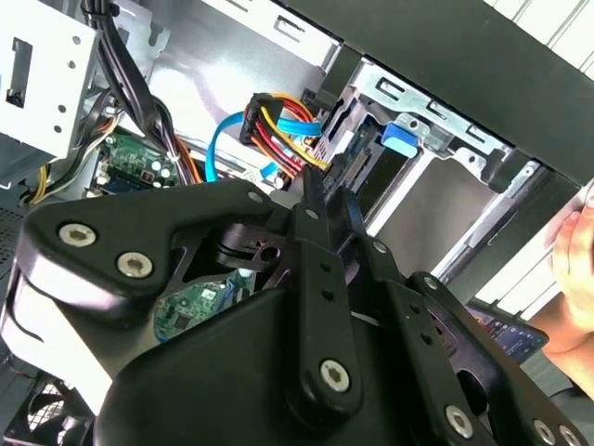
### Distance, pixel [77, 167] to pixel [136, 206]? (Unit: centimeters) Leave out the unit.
29

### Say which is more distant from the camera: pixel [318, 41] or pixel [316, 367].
pixel [318, 41]

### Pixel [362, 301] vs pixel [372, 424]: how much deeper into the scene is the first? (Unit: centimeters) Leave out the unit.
4

